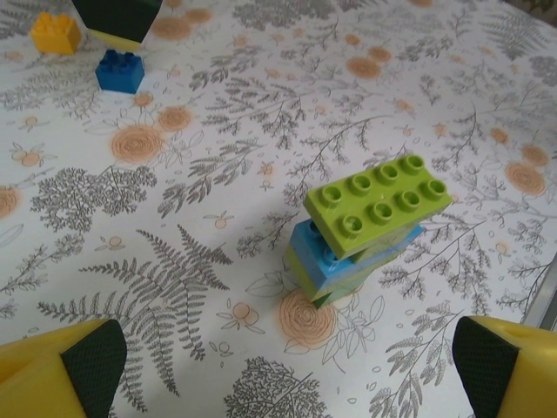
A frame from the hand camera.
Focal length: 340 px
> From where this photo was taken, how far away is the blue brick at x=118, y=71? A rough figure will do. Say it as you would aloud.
Thirty centimetres.
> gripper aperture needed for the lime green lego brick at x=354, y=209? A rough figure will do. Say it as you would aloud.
Three centimetres.
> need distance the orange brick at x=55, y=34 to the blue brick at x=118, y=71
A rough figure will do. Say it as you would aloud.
Eight centimetres.
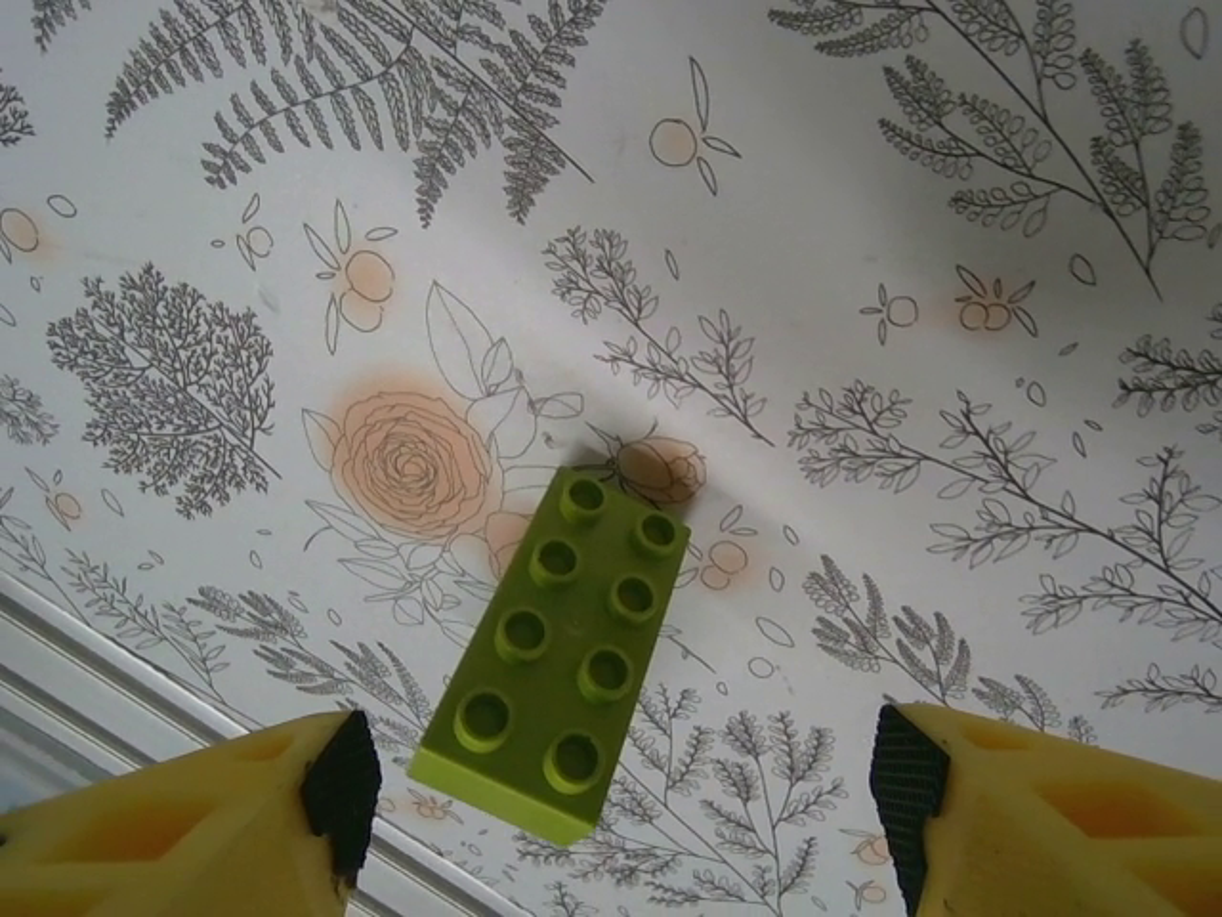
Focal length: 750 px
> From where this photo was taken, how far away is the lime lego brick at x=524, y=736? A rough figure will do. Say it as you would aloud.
Twelve centimetres.
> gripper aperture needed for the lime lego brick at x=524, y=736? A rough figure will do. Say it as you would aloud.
Three centimetres.
